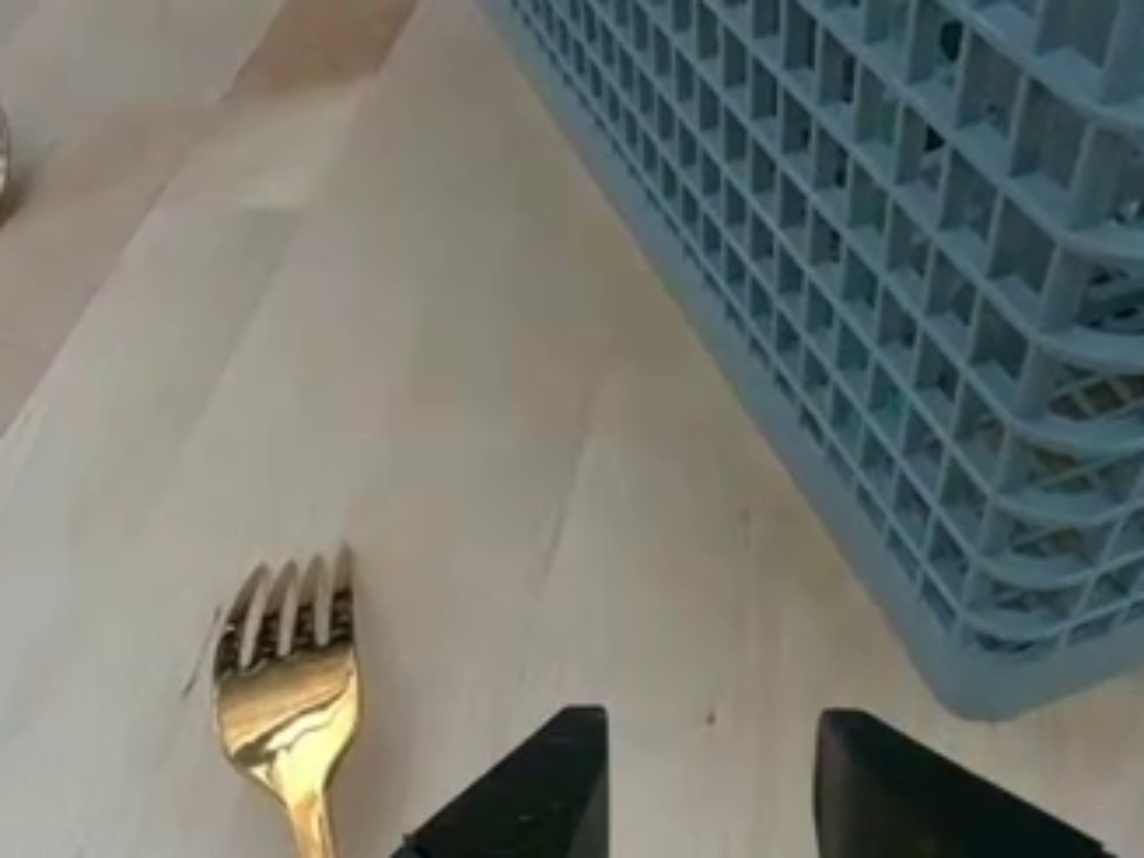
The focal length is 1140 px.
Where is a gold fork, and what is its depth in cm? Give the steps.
Position in the image: (285, 681)
Endpoints: (222, 730), (355, 730)
Size in pixels = 355 - 222 = 133 px
Real size ≈ 2.4 cm
Distance from the camera = focal length · real size / size in pixels = 1140 · 2.4 / 133 = 20.6 cm
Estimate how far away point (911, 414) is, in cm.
17.6
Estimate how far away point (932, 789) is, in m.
0.085
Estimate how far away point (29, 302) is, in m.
0.303
